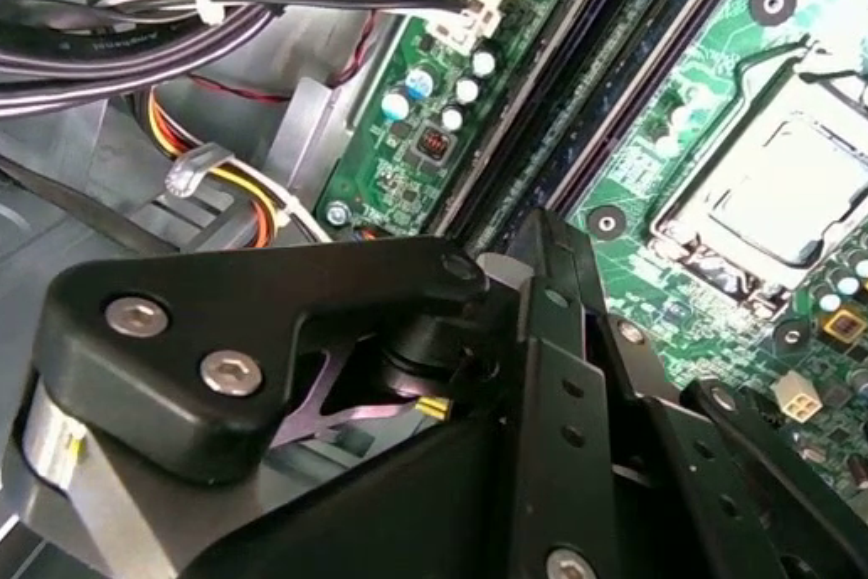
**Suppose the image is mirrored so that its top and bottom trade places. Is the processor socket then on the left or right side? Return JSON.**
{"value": "right"}

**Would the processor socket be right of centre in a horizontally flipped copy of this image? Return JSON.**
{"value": "no"}

